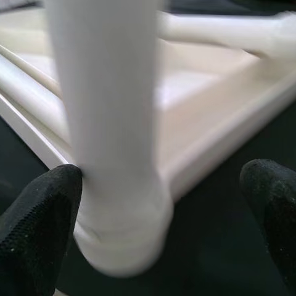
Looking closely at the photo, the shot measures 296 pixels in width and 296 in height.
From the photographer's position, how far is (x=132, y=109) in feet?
0.252

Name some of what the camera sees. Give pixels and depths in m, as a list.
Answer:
- leg (108, 112): 0.074 m

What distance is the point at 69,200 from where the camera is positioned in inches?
3.11

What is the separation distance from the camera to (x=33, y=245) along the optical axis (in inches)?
2.35

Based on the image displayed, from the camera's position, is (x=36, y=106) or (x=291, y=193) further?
(x=36, y=106)

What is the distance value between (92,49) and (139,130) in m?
0.030

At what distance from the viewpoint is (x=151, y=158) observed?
3.90 inches

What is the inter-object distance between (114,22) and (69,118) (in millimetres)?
35

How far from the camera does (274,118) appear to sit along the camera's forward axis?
226 mm

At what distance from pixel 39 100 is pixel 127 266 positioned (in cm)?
12.4

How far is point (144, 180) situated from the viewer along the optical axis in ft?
0.327

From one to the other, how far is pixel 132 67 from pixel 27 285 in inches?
2.41

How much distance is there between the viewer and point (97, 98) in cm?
7.2

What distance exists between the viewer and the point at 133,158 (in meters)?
0.089

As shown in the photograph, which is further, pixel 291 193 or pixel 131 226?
pixel 131 226

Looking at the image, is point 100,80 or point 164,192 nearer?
point 100,80

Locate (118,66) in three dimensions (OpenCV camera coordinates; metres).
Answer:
(-0.008, -0.022, 0.067)

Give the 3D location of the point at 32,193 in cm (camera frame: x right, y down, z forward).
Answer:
(-3.2, 1.3, 6.9)
